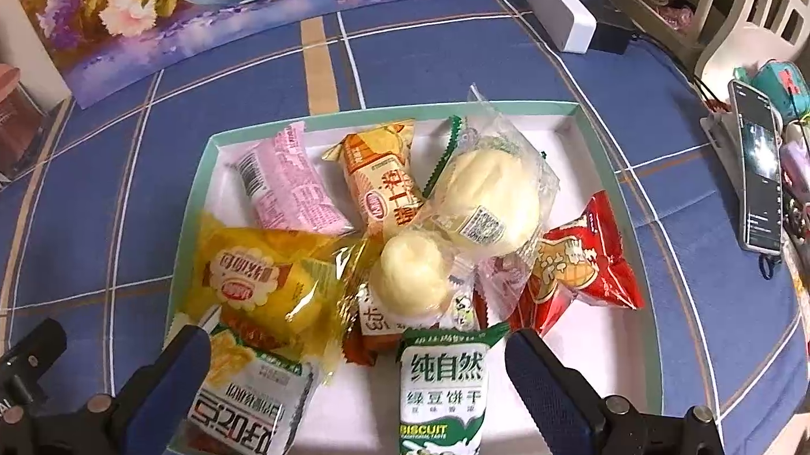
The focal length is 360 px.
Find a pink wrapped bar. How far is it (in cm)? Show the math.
Location: (288, 181)
Endpoints: (254, 208), (320, 178)
Apparent size = sqrt((320 - 254)^2 + (208 - 178)^2) = 72 px
True size: about 4.6 cm
Distance = focal length * true size / apparent size = 360 * 4.6 / 72 = 23.0 cm
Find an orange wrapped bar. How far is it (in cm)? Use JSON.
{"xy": [384, 179], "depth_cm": 19.6}
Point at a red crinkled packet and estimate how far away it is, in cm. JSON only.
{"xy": [589, 262], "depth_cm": 14.9}
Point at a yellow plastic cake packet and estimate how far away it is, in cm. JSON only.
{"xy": [257, 279], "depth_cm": 17.1}
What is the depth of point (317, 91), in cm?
30.2
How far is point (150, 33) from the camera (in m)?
0.338
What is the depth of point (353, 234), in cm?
20.0
